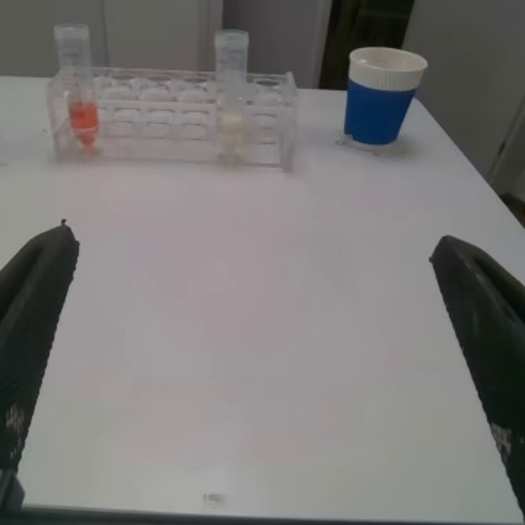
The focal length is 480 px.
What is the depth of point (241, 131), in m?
0.463
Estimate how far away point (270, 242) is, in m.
0.381
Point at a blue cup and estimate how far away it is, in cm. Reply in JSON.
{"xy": [385, 70], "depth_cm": 45.6}
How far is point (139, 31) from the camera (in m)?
1.185
